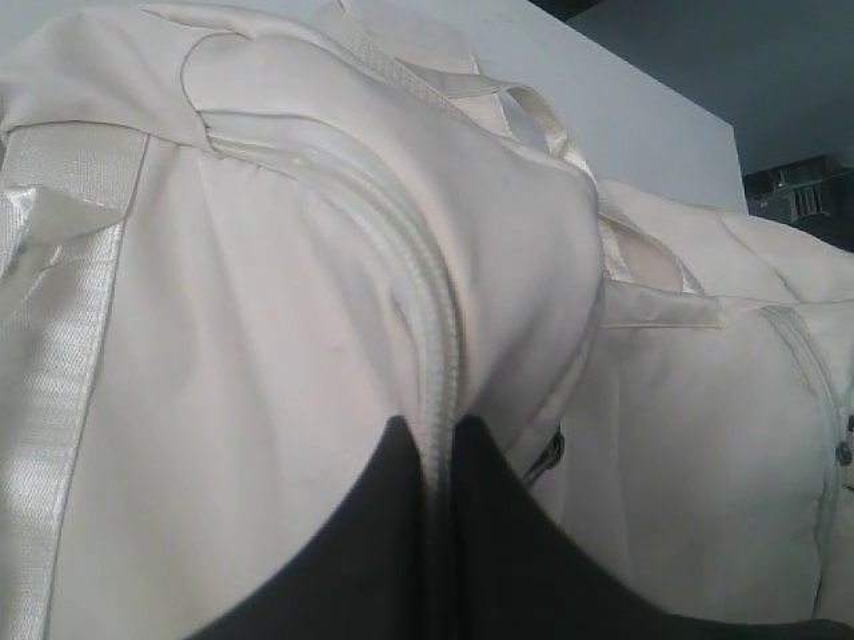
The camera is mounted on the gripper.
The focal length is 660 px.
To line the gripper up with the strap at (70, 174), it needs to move 130 mm to the left.
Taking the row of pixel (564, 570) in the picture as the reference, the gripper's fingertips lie above it.
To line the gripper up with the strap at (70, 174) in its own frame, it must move 27 mm up.
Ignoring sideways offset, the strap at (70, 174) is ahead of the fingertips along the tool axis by 138 mm.
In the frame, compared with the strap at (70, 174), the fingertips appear lower.
